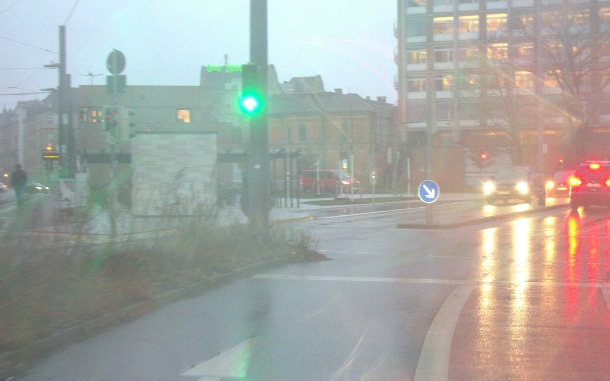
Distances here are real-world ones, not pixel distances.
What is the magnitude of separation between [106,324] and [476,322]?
19.0 meters

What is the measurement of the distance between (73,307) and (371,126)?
19.1 metres

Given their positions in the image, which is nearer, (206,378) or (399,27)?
(206,378)

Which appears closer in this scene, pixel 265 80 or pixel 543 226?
pixel 265 80

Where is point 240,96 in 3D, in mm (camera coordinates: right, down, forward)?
(-1044, -1494, 18055)

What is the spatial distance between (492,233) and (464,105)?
3.36 metres

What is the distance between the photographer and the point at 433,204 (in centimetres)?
2831

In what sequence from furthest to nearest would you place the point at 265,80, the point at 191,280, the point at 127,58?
the point at 127,58, the point at 265,80, the point at 191,280

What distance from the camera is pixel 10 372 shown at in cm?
780

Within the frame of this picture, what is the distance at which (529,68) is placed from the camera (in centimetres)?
2780

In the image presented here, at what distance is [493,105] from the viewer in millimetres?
27995

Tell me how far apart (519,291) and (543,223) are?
185 cm

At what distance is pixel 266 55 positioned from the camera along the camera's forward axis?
1833 centimetres

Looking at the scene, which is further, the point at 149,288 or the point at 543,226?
the point at 543,226

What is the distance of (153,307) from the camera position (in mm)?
11470

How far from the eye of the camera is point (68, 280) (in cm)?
1033

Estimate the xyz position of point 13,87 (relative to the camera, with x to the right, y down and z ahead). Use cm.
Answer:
(-636, -218, 2394)

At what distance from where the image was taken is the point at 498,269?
27926 mm

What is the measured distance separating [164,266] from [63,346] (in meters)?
4.81

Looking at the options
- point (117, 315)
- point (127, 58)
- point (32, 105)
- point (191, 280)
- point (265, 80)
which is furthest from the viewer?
point (127, 58)

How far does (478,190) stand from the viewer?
2810 centimetres

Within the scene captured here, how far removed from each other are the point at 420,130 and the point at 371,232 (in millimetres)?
2940

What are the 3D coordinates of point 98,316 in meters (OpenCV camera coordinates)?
(-1.89, 1.20, 10.11)
